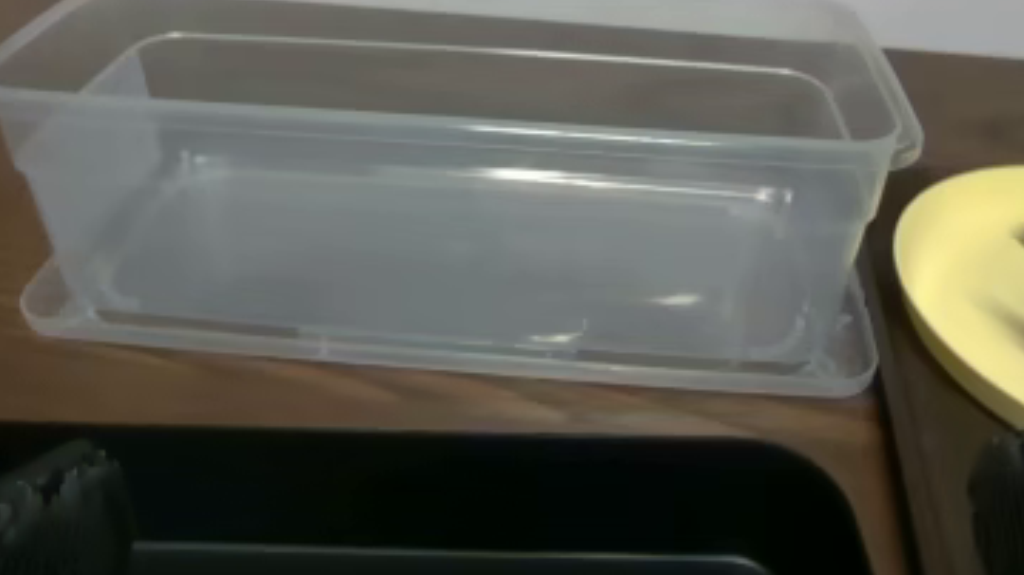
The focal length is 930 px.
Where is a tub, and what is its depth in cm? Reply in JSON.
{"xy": [453, 160], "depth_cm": 31.1}
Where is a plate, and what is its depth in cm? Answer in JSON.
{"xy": [979, 263], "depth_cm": 39.3}
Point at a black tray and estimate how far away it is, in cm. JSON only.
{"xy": [479, 499], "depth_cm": 26.7}
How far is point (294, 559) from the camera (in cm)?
27.0
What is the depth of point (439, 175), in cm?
31.8
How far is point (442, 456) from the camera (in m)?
0.261
